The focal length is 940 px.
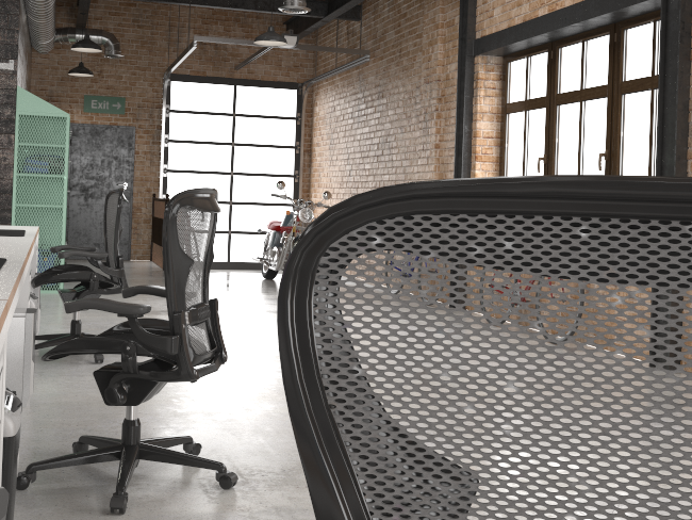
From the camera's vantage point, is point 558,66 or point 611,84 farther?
point 558,66

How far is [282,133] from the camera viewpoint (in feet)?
50.4

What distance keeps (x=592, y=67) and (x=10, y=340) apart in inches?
210

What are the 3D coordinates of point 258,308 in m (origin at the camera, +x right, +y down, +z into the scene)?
(-0.84, 0.46, 9.04)

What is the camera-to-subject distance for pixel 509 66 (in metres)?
9.31

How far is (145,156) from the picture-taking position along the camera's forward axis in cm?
1474

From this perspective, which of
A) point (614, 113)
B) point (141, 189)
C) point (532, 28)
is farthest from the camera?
point (141, 189)

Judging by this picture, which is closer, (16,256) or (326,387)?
(326,387)

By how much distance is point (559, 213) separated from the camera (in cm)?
78

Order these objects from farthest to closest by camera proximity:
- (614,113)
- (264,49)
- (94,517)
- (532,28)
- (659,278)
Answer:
(264,49), (532,28), (614,113), (94,517), (659,278)

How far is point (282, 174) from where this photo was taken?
15417mm

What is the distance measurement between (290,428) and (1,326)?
238cm

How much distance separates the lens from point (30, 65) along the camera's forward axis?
13449 millimetres

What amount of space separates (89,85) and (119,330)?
37.6 feet

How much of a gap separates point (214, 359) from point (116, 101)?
11726 mm

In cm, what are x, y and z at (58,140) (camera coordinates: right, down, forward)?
(-305, -127, 988)

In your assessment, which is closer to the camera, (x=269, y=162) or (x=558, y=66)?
(x=558, y=66)

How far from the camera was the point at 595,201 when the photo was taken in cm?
76

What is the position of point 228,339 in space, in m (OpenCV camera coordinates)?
(-0.87, 0.58, 7.03)

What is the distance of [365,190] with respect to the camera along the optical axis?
1268cm

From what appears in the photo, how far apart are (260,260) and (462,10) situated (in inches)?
187

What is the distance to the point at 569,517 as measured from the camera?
3320mm

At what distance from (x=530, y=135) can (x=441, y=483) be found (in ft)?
27.4
